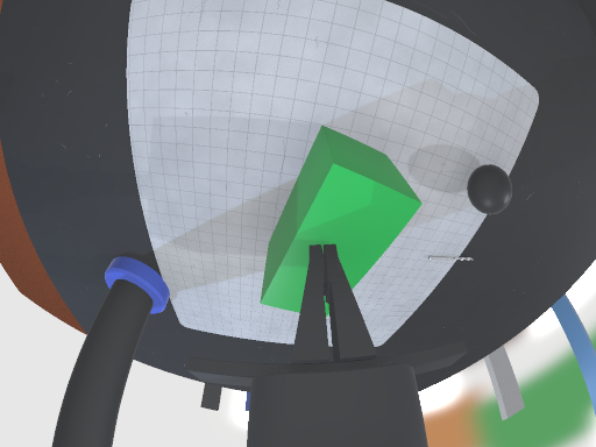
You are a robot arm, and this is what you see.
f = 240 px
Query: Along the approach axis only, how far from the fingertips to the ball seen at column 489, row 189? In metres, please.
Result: Measured along the approach axis, the fingertips are short of the ball seen at column 489, row 189 by 0.031 metres.
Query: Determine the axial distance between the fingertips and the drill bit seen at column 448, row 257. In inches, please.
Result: To be level with the drill bit seen at column 448, row 257, the gripper must still advance 2.3 inches.
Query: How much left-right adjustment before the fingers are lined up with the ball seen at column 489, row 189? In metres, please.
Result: In the left-right direction, the ball seen at column 489, row 189 is displaced from the claw by 0.125 metres to the right.
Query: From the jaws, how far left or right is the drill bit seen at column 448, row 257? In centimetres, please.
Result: To line the gripper up with the drill bit seen at column 448, row 257, it needs to move 14.5 centimetres to the right.
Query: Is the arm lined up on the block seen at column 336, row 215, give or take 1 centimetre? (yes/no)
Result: no
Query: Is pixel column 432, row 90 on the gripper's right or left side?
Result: To grasp pixel column 432, row 90, the jaws have to slide right.
